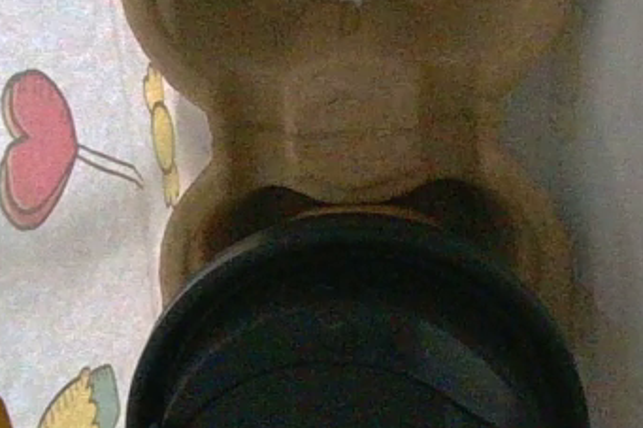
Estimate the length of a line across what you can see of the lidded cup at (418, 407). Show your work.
Real size ≈ 8.1 cm
Edge pixels: (129, 407), (585, 407)
Apparent size = 585 − 129 = 456 px
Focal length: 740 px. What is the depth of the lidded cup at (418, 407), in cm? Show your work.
Depth = focal length × real size ÷ apparent size = 740 × 8.1 ÷ 456 = 13.1 cm
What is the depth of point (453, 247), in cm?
12.9
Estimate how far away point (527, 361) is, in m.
0.13
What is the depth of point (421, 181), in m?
0.18
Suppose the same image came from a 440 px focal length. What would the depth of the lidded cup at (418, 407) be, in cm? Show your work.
Depth = focal length × real size ÷ apparent size = 440 × 8.1 ÷ 456 = 7.8 cm
